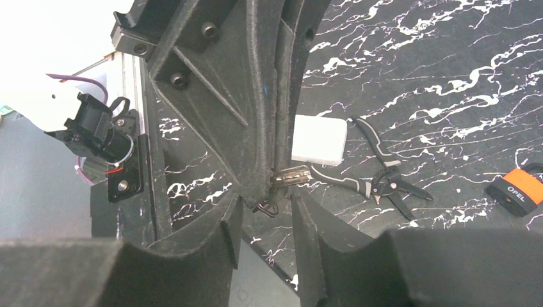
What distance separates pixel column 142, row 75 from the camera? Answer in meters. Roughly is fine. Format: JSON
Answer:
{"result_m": 0.64}
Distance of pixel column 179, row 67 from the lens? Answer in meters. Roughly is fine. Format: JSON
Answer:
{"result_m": 0.13}
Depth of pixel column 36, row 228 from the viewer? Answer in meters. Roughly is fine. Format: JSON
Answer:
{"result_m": 0.53}
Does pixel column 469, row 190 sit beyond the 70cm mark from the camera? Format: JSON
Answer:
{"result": false}
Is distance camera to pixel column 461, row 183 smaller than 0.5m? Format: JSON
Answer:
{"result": true}
